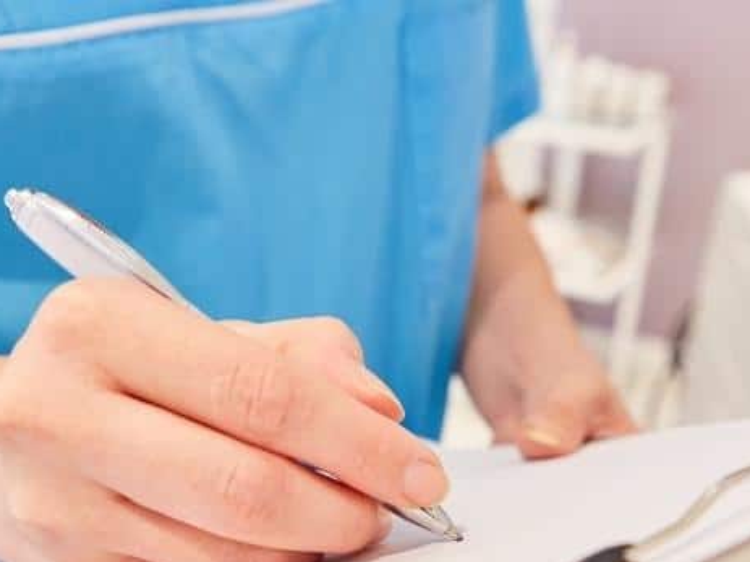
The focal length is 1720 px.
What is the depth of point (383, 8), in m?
0.505
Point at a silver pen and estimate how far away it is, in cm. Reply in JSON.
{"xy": [125, 261], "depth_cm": 39.5}
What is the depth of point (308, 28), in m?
0.487
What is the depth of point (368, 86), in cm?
51.6
